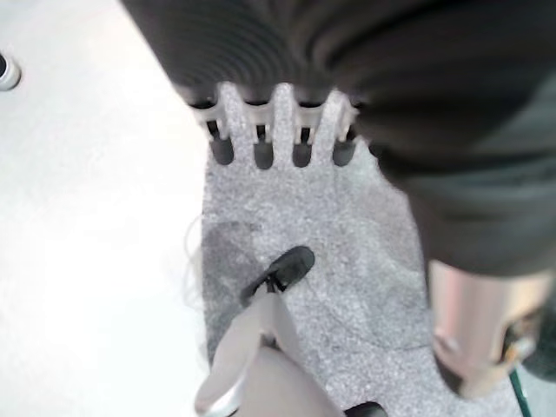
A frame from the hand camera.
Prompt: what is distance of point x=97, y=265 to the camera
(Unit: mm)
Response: 605 mm

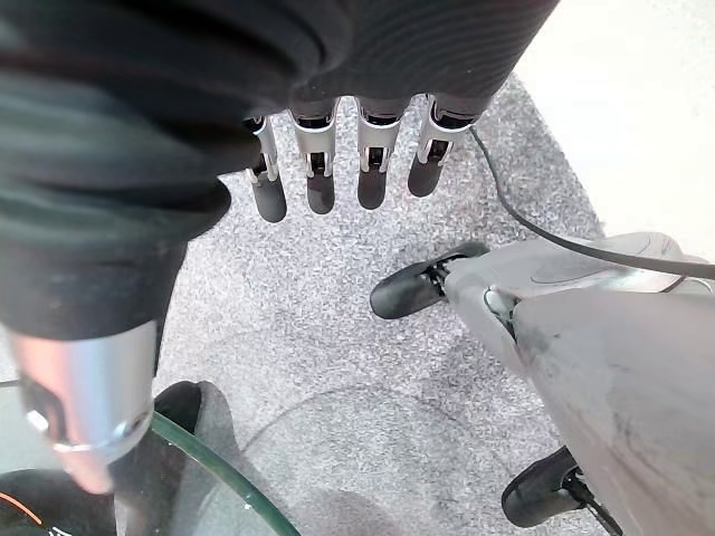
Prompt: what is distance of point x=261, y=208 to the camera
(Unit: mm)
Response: 150 mm

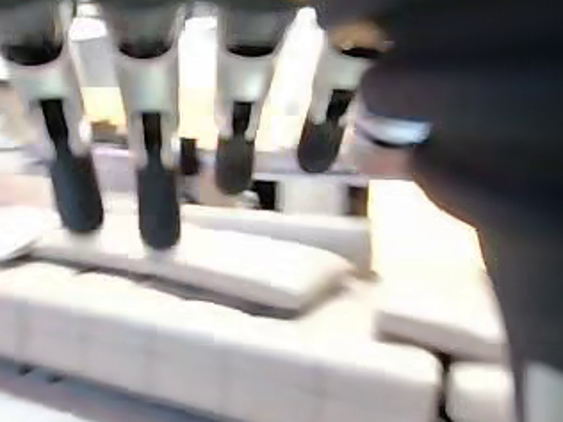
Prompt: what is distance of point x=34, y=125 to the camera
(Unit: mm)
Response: 118 mm

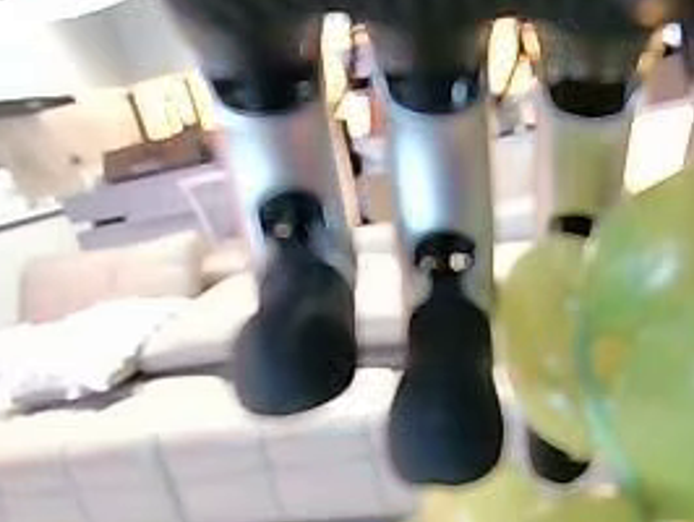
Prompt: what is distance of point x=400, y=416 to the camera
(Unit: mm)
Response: 108 mm

